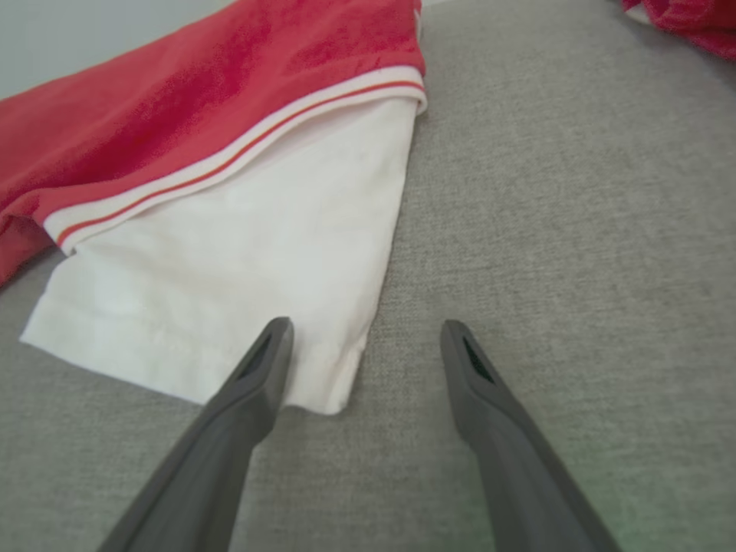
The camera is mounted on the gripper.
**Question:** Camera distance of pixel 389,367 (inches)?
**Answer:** approx. 4.3 inches

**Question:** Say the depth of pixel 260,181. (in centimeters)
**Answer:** approx. 14.7 centimeters

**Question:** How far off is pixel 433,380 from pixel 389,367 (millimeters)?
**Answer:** approx. 13 millimeters

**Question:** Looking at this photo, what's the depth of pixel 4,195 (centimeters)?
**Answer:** approx. 15.9 centimeters

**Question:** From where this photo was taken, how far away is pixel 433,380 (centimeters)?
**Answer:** approx. 10.2 centimeters

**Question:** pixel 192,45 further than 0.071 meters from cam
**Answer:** yes

